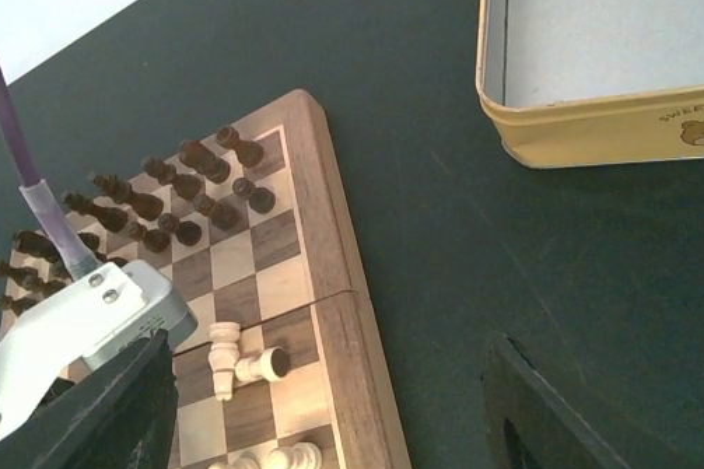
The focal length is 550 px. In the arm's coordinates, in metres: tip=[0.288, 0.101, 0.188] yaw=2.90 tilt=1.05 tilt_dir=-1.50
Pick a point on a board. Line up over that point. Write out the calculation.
Board: pixel (282, 275)
Going straight down, the gripper lands at: (528, 434)
Error right in the image ≈ -0.111 m
Error up in the image ≈ 0.082 m
Image right, in the arm's axes = (cos(yaw), sin(yaw)) = (cos(2.90), sin(2.90)) = (-0.971, 0.239)
Image up, in the arm's axes = (-sin(yaw), cos(yaw)) = (-0.239, -0.971)
Move = error right * image right + error up * image up = -0.111 * (-0.971, 0.239) + 0.082 * (-0.239, -0.971) = (0.088, -0.106) m
Target = tip + move = (0.288, 0.101) + (0.088, -0.106) = (0.376, -0.005) m
Length of the move = sqrt(0.088^2 + (-0.106)^2) = 0.138 m
Lined up to begin with (within 0.02 m)? 0.138 >= 0.02, so no
